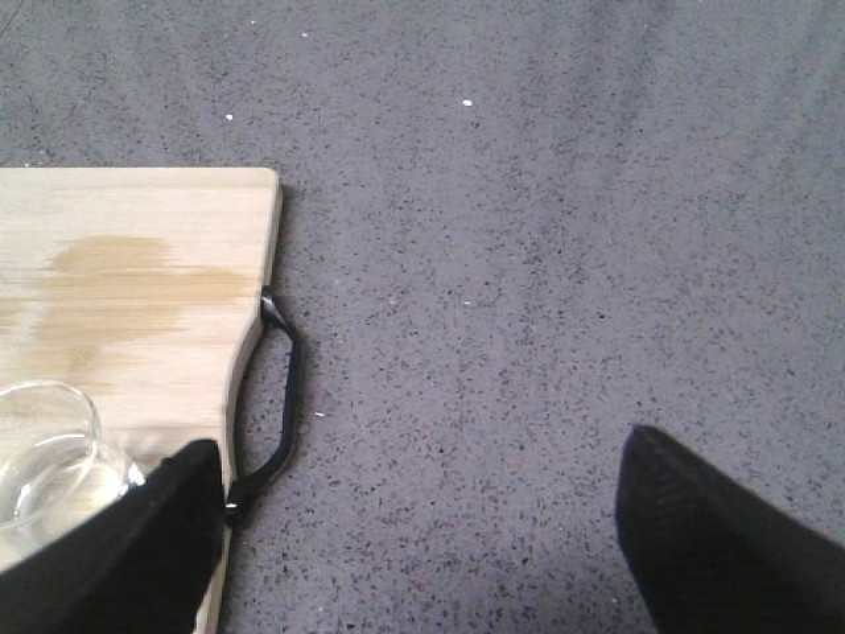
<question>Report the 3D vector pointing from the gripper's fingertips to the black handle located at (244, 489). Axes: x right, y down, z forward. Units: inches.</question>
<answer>-2.9, 1.6, 5.5</answer>
